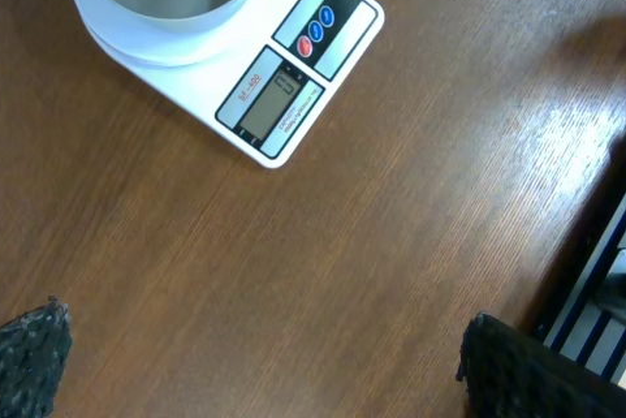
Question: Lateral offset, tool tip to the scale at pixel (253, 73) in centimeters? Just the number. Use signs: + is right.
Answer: -1.5

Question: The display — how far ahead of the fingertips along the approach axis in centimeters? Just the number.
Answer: 24.2

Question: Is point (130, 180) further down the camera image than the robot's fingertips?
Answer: no

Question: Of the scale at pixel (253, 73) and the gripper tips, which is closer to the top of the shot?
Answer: the scale at pixel (253, 73)

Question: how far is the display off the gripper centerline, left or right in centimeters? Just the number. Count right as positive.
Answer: 0.5

